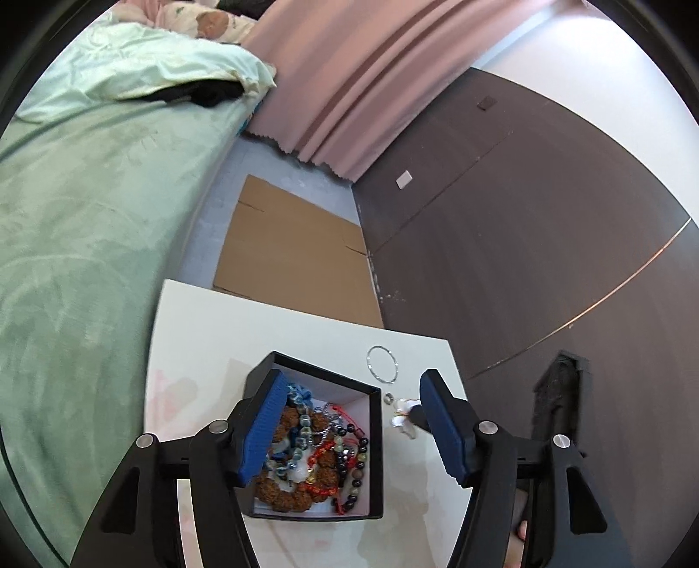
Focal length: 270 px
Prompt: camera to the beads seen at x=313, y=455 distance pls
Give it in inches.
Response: 7.8

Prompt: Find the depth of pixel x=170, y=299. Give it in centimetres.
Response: 19.8

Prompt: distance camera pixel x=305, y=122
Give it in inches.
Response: 46.9

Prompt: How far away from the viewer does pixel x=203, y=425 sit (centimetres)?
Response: 16.6

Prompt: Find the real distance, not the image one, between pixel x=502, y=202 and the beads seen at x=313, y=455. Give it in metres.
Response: 0.940

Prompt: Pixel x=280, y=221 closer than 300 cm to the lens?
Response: Yes.

